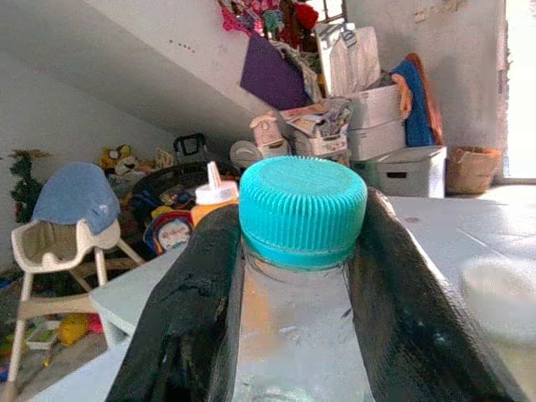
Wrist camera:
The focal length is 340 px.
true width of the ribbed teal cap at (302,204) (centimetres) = 2.8
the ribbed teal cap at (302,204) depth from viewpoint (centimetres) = 6.9
